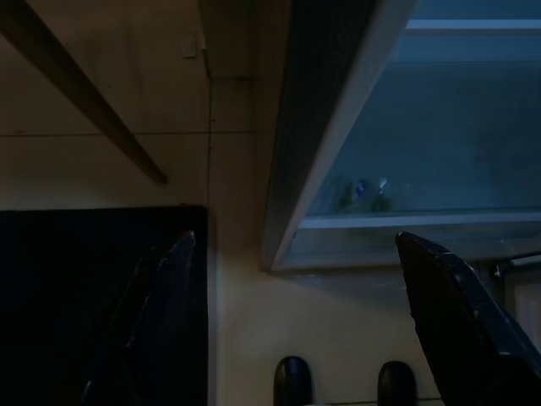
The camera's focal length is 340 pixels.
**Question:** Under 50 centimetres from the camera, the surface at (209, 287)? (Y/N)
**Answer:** N

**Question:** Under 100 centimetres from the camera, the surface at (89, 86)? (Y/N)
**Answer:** Y

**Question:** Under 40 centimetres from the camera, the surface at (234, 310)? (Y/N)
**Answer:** N

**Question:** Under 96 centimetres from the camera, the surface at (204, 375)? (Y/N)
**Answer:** Y

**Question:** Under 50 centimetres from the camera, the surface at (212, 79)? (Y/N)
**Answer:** N

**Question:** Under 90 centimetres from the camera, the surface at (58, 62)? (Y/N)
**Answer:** Y

